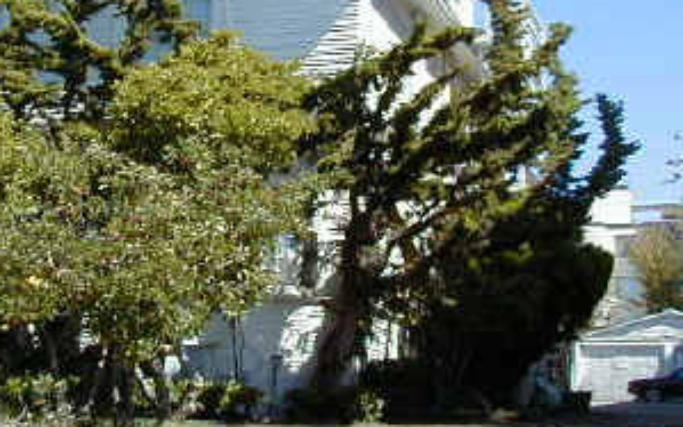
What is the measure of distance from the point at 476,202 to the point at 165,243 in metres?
6.89

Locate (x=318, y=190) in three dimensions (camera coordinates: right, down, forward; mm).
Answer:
(-312, -311, 18949)

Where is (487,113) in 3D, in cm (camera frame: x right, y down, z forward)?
(212, -147, 2050)

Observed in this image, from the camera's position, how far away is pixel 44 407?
1562 centimetres

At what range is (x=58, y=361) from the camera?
1774 cm

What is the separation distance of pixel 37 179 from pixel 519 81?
756 cm

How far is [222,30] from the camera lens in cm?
2218

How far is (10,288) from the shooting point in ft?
51.0

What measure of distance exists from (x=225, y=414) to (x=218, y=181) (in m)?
5.01

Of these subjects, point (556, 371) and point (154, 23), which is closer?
point (154, 23)

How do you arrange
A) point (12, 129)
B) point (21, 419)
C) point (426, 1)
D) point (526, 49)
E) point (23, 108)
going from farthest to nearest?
1. point (526, 49)
2. point (426, 1)
3. point (23, 108)
4. point (12, 129)
5. point (21, 419)

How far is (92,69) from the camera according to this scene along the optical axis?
76.5 ft

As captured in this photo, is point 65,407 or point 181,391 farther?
point 181,391

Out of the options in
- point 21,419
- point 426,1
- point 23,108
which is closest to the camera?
point 21,419

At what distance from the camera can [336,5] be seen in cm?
2342

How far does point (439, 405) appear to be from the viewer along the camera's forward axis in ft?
77.4

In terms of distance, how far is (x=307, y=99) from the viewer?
20.4m

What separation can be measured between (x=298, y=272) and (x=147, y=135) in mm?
4896

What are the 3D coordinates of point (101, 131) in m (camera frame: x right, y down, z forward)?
(-3.47, -1.19, 19.92)

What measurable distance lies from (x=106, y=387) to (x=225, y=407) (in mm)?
3017

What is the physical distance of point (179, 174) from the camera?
1785 cm

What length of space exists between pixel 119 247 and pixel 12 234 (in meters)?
1.22

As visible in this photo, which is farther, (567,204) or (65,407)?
(567,204)
